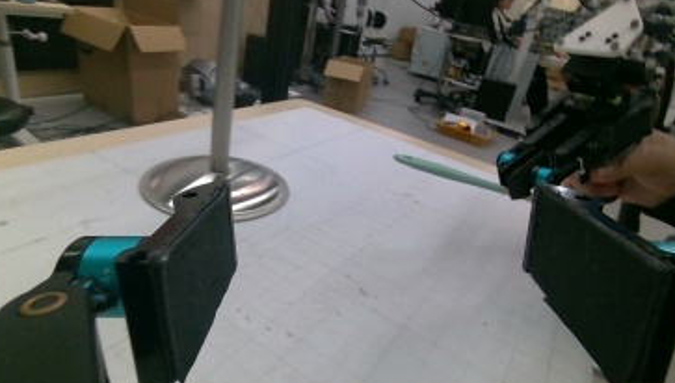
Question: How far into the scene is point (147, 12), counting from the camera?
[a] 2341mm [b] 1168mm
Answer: [a]

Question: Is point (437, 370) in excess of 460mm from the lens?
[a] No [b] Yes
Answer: [a]

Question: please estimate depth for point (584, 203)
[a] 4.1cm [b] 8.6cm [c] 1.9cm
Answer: [b]

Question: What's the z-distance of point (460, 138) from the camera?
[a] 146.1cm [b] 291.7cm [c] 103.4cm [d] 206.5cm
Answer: [b]

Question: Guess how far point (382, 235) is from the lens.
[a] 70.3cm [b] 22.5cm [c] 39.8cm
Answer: [c]

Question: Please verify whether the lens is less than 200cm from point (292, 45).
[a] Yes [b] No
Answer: [a]

